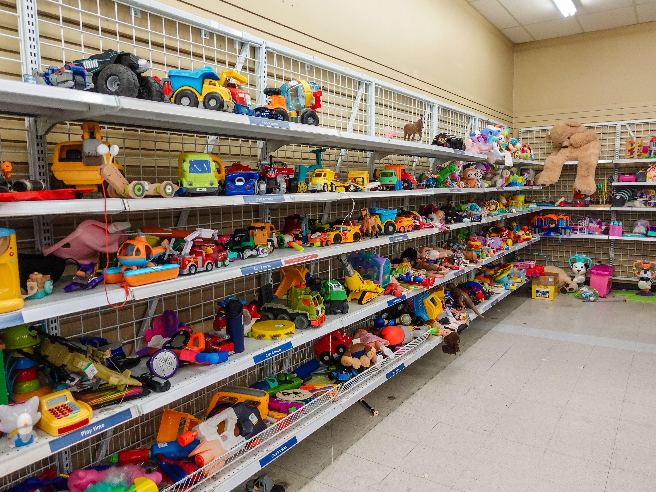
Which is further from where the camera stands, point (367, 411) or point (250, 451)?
point (367, 411)

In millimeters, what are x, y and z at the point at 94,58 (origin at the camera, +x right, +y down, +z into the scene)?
(-906, -726, 1779)

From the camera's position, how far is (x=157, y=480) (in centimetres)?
200

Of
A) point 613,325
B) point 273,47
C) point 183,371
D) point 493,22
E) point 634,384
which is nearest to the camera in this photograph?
point 183,371

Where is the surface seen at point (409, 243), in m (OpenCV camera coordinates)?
(0.91, -0.03, 5.14)

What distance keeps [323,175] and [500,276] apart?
4127 mm

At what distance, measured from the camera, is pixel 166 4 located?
2534mm

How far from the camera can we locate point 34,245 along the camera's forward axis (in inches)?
82.5

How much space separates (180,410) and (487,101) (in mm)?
6177

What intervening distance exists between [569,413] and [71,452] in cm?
323

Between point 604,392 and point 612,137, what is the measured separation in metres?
5.09

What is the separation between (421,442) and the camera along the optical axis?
2.99 meters

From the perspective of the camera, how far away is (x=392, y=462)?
2771mm

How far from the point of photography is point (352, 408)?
137 inches

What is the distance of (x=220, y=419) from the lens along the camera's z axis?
7.55 feet

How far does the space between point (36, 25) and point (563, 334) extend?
539 cm

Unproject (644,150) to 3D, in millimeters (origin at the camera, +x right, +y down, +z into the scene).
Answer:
(4599, -1381, 6693)

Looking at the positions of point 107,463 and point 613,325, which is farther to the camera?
point 613,325

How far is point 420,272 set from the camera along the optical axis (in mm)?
4175

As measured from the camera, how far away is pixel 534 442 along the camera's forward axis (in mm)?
2984

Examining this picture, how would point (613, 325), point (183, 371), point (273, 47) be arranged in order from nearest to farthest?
point (183, 371) < point (273, 47) < point (613, 325)

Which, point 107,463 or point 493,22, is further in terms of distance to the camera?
point 493,22

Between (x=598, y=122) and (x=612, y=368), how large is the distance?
4.68 metres
